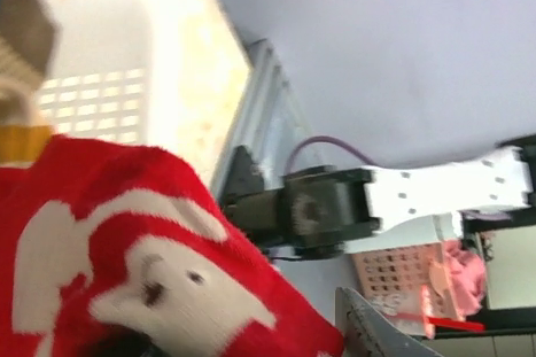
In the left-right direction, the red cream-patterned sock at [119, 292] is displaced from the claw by 3.0 centimeters to the left.
